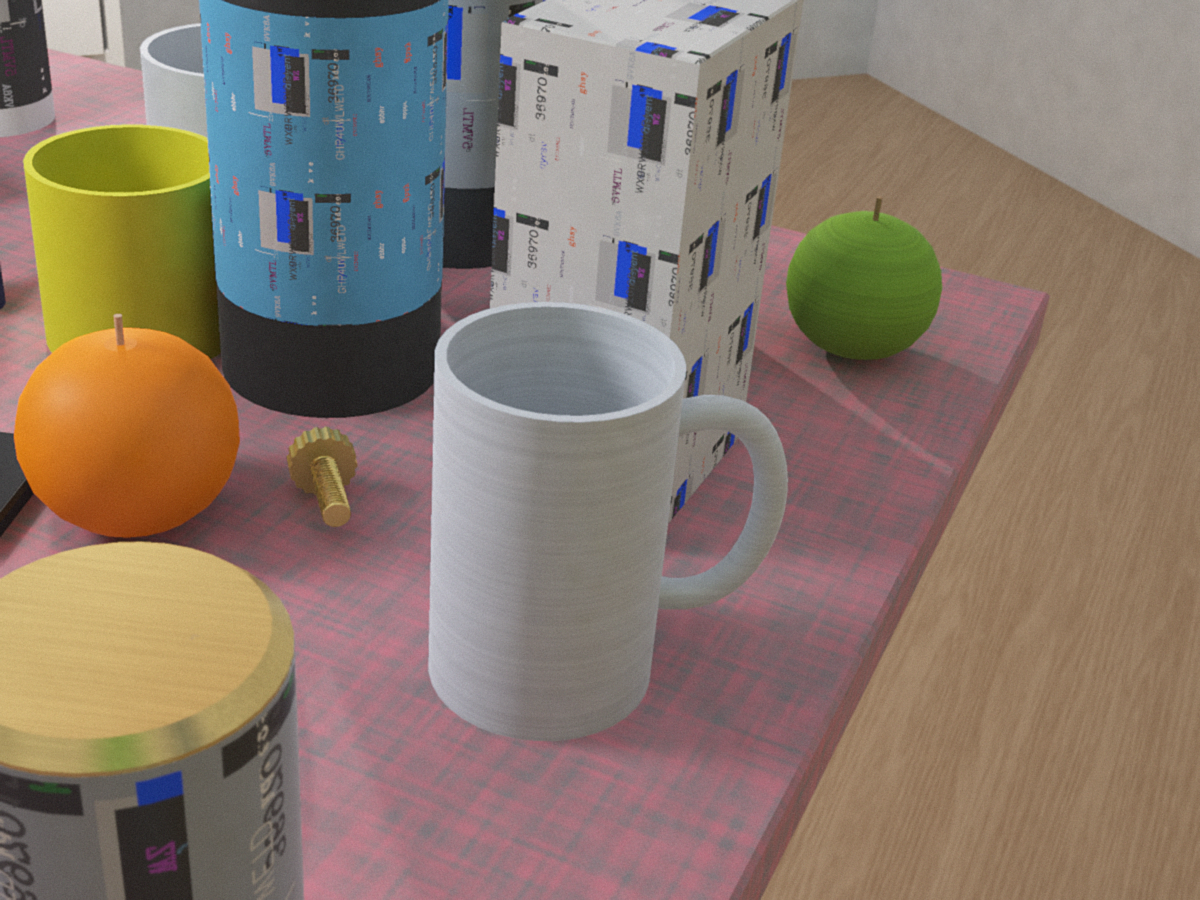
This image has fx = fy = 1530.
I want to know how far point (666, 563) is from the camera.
527 millimeters.
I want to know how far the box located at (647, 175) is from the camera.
465 millimeters.
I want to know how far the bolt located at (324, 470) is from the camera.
530 millimeters.
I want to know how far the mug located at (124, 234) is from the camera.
577 millimeters.
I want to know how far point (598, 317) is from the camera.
446 millimeters.
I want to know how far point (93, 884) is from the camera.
273 millimeters.
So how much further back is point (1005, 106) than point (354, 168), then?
3042 millimeters.
